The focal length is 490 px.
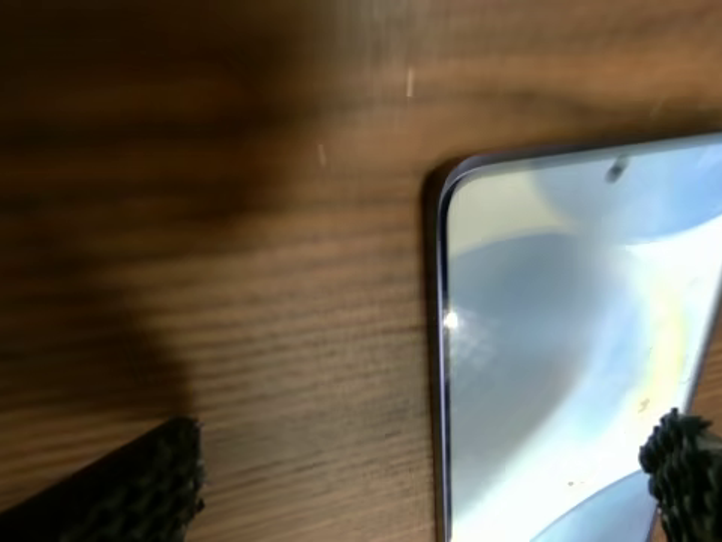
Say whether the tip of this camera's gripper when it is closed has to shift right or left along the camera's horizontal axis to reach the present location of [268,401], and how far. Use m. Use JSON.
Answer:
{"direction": "left", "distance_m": 0.029}

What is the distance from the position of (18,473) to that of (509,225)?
0.368 ft

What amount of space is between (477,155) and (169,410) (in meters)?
0.08

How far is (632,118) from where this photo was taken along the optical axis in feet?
0.32

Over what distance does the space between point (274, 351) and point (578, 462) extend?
9.7 centimetres

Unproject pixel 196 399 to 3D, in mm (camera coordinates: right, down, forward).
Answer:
(-34, 27, 107)

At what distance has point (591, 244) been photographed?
0.10 meters

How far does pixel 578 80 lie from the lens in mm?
92

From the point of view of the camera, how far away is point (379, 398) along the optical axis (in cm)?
11.7

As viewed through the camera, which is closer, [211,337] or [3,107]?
[3,107]

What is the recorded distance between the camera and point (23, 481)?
0.11 metres

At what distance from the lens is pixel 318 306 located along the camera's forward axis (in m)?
0.10

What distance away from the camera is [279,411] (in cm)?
11.3

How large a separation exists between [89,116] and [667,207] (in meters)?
0.12

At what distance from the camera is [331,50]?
0.268 feet

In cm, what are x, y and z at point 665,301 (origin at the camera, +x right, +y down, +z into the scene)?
(7.9, 0.8, 11.8)

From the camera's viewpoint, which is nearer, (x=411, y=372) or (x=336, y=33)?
(x=336, y=33)

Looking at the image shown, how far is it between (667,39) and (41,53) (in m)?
0.11

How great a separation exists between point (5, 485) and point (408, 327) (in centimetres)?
8.9

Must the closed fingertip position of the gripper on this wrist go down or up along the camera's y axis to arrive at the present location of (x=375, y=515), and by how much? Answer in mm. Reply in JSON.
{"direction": "down", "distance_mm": 34}

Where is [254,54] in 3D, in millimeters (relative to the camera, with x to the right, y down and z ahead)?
(-17, -34, 80)

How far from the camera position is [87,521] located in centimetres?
6.8

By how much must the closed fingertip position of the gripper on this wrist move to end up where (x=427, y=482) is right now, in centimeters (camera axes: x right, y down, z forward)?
(1.0, 2.5, 4.0)

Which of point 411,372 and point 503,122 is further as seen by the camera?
point 411,372

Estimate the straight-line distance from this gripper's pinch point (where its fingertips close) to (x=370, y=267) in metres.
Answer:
0.04
